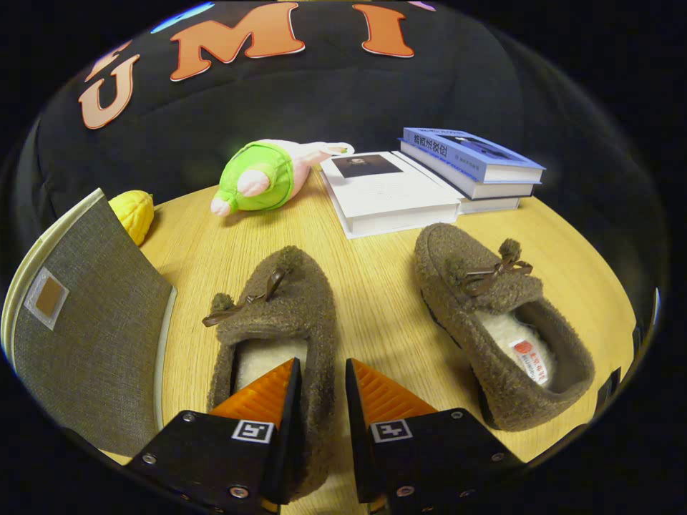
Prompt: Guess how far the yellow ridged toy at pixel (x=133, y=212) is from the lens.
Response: Roughly 29.9 centimeters.

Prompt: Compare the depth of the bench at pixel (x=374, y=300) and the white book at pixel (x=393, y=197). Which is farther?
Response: The white book.

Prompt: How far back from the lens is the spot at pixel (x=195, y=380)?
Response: Roughly 14.8 centimeters.

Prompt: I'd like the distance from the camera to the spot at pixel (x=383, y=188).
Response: Roughly 32.2 centimeters.

